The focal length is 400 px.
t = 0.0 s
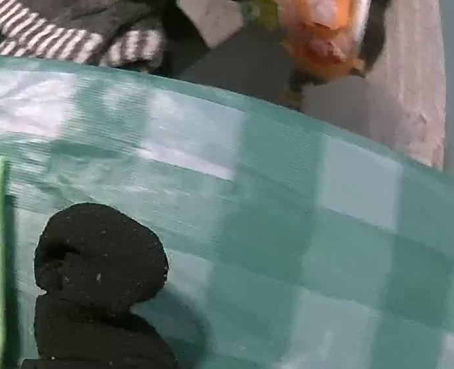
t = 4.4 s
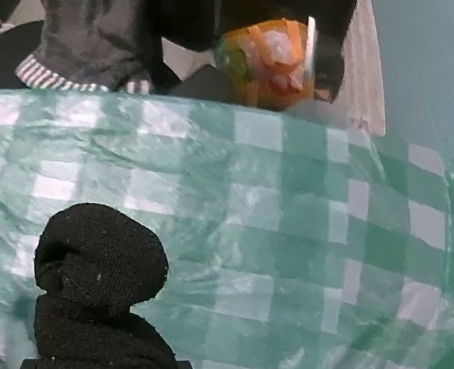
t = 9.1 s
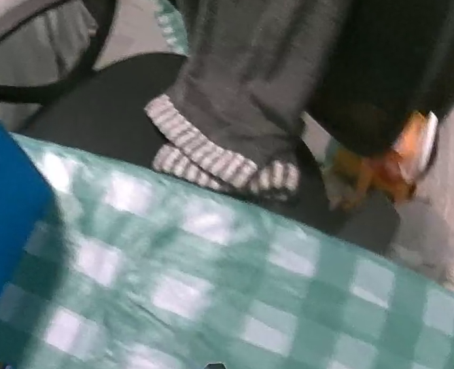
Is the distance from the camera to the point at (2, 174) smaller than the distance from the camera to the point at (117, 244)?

Yes.

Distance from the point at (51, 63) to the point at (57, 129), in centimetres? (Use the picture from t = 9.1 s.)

67

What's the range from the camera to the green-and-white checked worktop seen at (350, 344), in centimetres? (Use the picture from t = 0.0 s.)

14

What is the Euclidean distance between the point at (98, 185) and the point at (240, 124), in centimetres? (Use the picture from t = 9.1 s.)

31

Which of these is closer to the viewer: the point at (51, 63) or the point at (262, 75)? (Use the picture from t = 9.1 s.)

point at (262, 75)

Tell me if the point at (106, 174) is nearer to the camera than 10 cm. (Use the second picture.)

No.

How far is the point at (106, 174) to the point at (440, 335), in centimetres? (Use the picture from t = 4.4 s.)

26

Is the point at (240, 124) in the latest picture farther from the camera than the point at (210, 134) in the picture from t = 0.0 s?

Yes.

